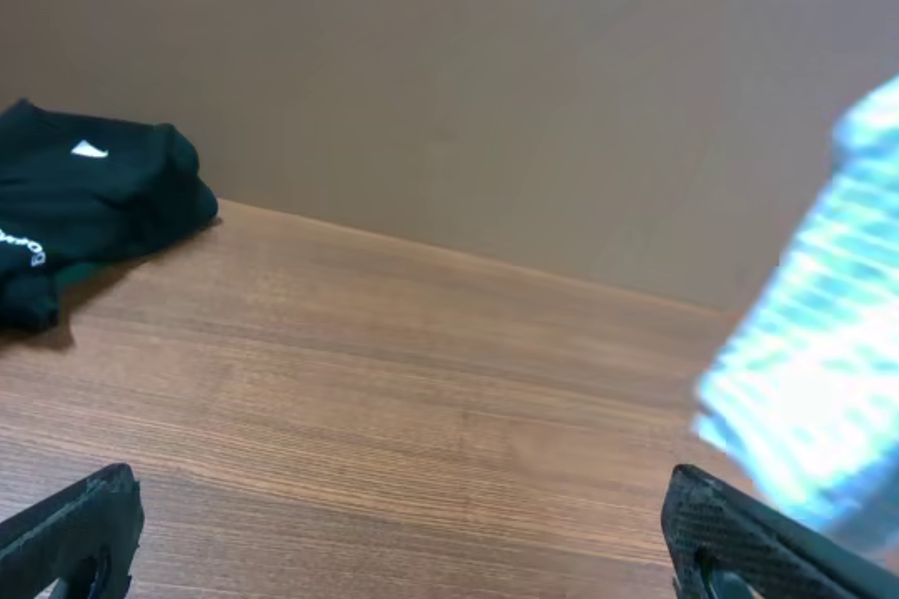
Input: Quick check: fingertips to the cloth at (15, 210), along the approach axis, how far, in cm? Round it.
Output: 30 cm
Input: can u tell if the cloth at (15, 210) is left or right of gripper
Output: left
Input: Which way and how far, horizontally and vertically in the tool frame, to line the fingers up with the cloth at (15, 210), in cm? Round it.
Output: left 28 cm, then down 4 cm
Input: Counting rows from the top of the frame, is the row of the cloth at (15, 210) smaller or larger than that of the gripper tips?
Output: smaller
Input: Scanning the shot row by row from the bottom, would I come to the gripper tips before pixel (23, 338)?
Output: yes
